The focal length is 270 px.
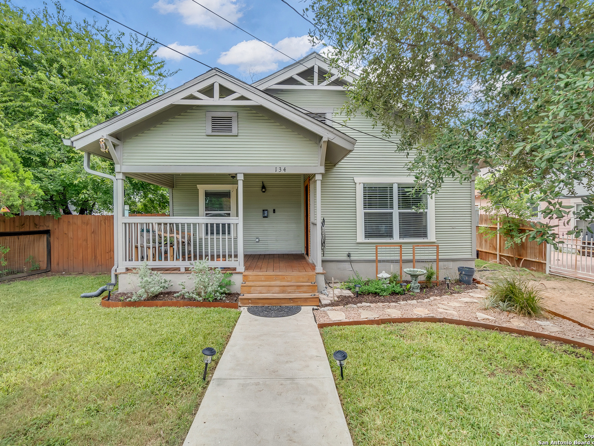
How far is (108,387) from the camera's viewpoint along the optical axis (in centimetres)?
282

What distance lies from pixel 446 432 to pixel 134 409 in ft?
9.17

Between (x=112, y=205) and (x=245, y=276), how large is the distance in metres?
8.07

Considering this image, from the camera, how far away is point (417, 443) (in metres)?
2.16

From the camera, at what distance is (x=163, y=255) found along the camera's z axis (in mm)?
6372

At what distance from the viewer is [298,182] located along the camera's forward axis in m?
8.66

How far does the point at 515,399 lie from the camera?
267cm

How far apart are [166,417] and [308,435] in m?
1.30

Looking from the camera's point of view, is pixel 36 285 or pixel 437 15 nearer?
pixel 437 15

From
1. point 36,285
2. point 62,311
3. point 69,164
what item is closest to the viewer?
point 62,311

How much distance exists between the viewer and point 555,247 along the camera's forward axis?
2.74 m

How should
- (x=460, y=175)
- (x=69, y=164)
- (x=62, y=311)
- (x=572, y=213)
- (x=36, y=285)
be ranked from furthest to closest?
(x=69, y=164)
(x=36, y=285)
(x=62, y=311)
(x=460, y=175)
(x=572, y=213)

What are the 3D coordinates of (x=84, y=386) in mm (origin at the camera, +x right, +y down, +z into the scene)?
(-2260, 1739, 2825)

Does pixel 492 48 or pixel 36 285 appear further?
pixel 36 285

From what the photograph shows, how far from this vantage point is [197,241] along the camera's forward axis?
584 cm

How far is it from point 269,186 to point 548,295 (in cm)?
752

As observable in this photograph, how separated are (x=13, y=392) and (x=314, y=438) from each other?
314 cm

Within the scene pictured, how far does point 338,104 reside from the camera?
781 cm

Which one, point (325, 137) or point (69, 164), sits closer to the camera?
point (325, 137)

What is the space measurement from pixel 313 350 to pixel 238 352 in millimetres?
1012

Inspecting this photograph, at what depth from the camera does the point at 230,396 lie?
2.72 meters

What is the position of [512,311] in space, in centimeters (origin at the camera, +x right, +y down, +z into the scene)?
(390, 160, 494)

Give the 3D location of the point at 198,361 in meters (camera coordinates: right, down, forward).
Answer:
(-1.24, 1.73, 3.35)
